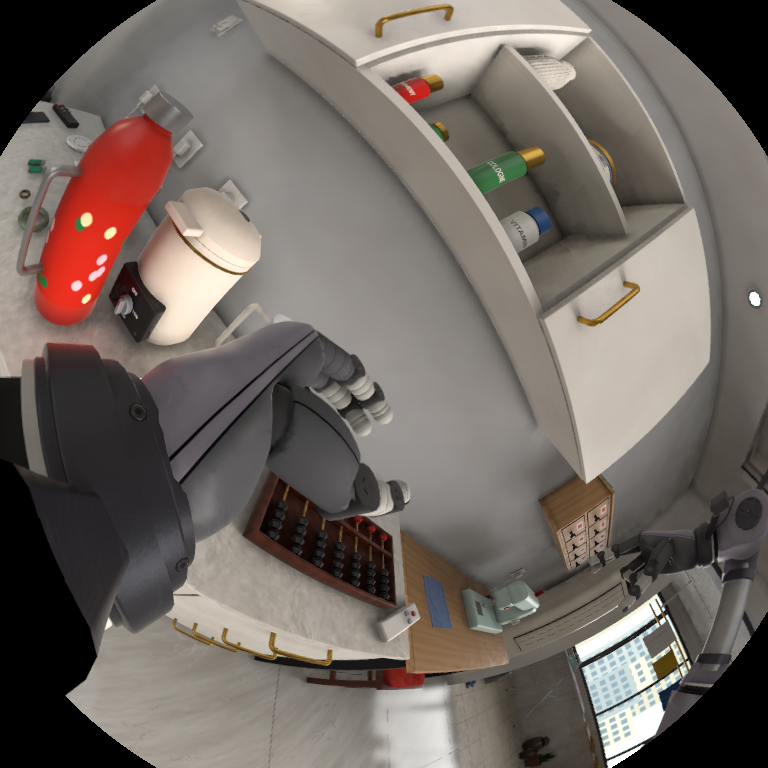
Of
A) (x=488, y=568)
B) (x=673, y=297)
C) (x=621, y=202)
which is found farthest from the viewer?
(x=488, y=568)

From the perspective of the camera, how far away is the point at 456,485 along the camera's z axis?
780 mm

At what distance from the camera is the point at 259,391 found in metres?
0.06

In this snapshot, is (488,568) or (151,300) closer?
(151,300)

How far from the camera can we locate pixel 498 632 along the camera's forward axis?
32.88 inches

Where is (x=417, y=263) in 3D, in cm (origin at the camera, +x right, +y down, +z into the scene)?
(6.9, -25.0, 51.7)

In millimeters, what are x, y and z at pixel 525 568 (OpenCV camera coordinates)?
(805, 1050, 1129)

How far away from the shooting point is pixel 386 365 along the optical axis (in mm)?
610

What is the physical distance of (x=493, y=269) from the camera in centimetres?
36.5

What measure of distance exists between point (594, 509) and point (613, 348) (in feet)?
2.32

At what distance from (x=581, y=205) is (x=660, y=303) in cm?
24.1

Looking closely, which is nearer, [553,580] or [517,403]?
[517,403]

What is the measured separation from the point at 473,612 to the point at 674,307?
3.894 feet

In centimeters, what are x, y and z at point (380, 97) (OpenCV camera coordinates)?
(-0.5, -37.8, 20.9)

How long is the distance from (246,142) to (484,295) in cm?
64.1

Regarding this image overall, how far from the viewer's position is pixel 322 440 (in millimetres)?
78

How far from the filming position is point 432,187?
338 mm

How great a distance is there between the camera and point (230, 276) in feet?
1.05

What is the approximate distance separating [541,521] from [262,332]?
1.26 metres

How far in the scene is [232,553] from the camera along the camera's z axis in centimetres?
27.2

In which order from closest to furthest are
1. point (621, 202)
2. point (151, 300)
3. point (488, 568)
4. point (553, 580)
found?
1. point (151, 300)
2. point (621, 202)
3. point (488, 568)
4. point (553, 580)

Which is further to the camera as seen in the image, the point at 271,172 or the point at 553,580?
the point at 553,580

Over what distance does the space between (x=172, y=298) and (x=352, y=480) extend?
377mm
